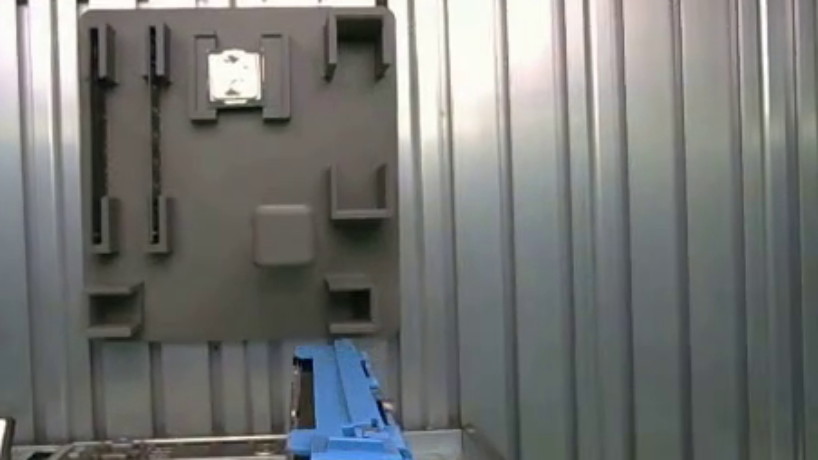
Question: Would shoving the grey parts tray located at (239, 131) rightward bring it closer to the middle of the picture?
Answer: yes

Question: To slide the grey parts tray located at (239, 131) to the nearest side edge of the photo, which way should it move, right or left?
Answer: left

